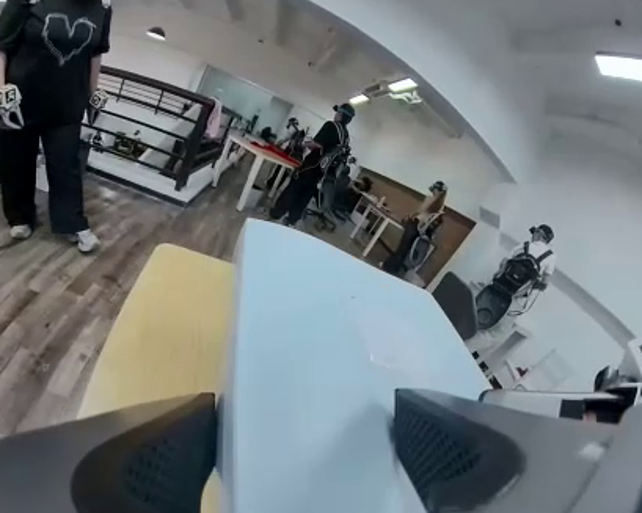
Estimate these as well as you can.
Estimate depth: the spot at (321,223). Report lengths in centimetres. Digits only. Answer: 434.0
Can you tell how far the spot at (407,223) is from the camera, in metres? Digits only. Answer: 3.731
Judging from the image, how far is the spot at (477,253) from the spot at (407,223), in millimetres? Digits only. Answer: 1170
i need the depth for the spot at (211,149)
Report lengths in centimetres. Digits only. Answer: 290.6
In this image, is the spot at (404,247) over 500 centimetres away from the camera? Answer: No
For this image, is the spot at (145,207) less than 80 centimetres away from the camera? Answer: No
